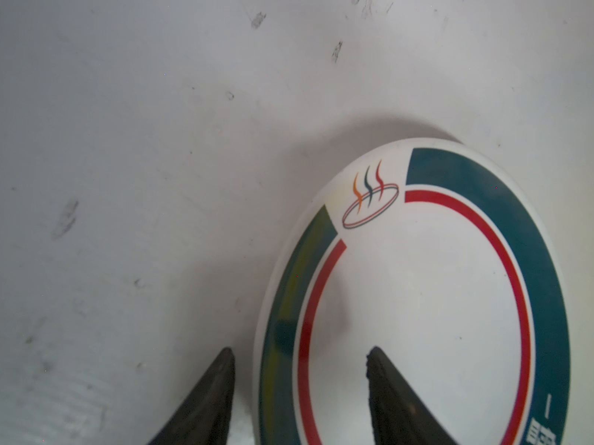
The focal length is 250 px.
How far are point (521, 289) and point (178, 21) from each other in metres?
0.216

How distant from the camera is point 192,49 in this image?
0.102 metres

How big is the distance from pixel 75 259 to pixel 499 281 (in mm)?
200

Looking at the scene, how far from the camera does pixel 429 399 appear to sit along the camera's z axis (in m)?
0.125

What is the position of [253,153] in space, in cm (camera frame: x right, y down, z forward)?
(-1.9, -2.8, 10.6)

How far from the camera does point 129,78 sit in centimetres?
9.3

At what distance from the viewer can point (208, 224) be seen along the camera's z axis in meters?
0.099

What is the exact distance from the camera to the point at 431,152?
0.119m

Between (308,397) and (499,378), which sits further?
(499,378)

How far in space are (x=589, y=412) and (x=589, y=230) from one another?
0.121m

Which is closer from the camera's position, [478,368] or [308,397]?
[308,397]

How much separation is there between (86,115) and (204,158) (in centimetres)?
4.1

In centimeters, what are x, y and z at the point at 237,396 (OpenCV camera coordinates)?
(-2.3, 6.3, 9.9)

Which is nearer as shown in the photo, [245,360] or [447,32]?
[245,360]

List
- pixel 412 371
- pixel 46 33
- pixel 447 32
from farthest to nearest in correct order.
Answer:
pixel 447 32
pixel 412 371
pixel 46 33

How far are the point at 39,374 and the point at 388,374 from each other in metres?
0.109

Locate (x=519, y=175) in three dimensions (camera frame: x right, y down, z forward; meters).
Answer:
(0.150, -0.030, 0.167)

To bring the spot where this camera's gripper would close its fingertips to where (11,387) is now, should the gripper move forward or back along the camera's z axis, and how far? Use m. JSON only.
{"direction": "back", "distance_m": 0.017}

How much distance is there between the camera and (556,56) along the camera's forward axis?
0.637 feet

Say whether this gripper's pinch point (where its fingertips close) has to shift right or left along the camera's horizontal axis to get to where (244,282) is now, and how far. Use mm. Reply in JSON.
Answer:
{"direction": "left", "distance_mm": 21}

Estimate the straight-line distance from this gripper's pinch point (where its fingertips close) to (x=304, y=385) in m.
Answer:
0.011

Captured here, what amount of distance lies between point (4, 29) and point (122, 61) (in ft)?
0.110

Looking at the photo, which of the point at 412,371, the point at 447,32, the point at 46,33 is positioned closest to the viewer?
the point at 46,33

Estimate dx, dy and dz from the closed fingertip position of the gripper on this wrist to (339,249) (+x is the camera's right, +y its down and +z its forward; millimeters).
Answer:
(18, -38, 13)

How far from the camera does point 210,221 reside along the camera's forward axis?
9.9 cm

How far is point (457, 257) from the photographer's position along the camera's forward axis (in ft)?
0.442

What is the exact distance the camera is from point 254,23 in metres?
0.111
